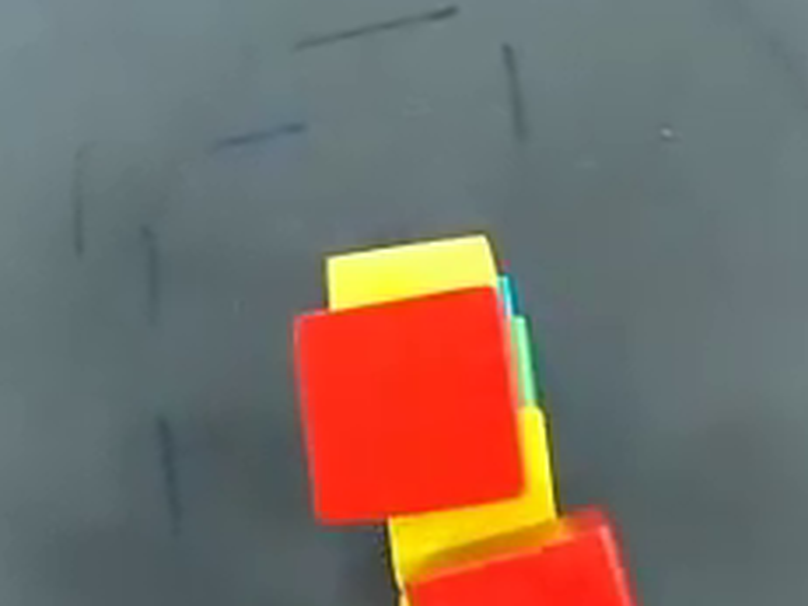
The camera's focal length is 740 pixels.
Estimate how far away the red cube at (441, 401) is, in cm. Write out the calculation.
Real size ≈ 3.0 cm
Opposite edges: (302, 421), (517, 391)
Size in the image = √((517 − 302)² + (421 − 391)²) = 217 px
Depth = focal length × real size ÷ size in the image = 740 × 3.0 ÷ 217 = 10.2 cm
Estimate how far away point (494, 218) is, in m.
0.22
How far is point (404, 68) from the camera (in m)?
0.23
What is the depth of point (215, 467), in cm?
22.0
